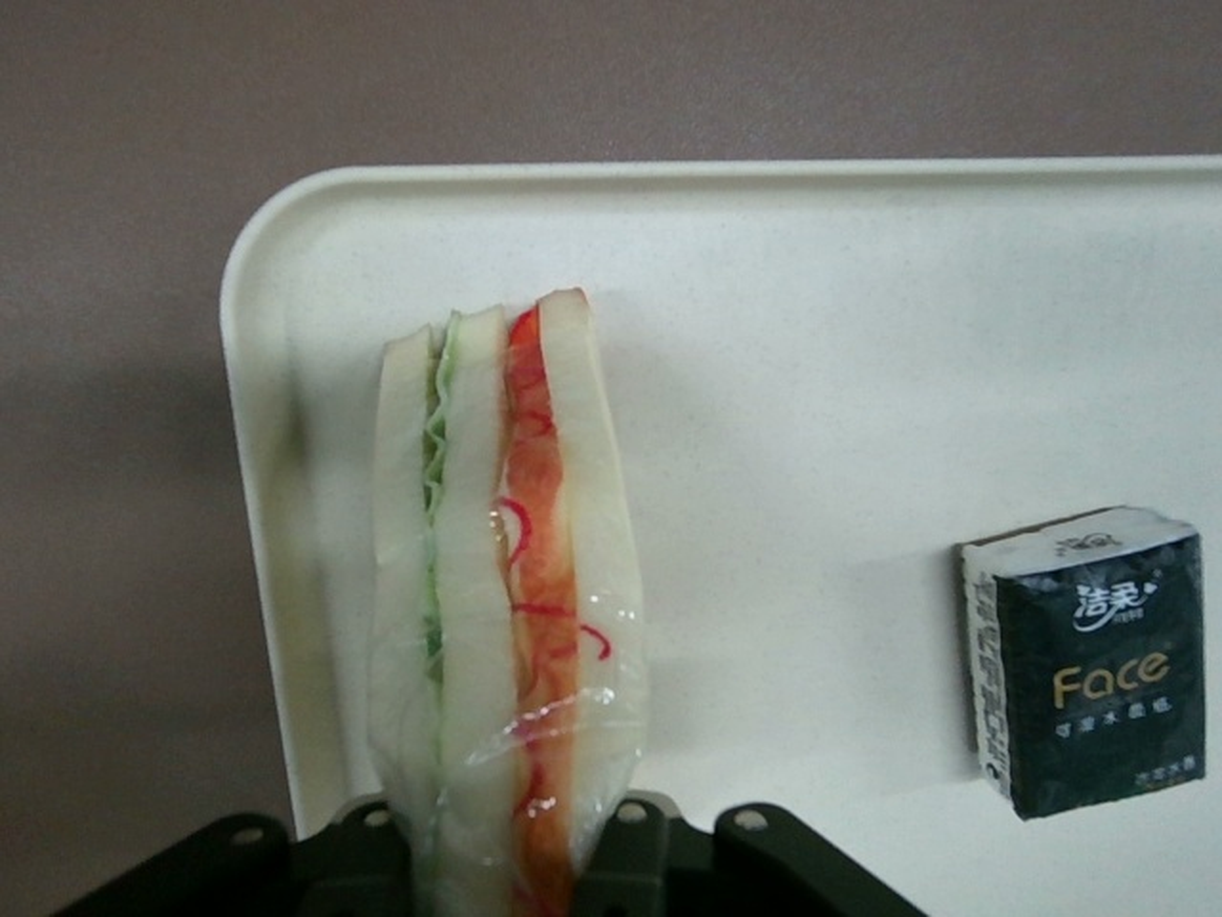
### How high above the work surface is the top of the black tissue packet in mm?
29 mm

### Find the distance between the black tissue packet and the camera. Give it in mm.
189 mm

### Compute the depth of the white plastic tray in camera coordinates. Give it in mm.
197 mm

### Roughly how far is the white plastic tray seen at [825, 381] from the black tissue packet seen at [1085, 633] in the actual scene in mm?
92 mm

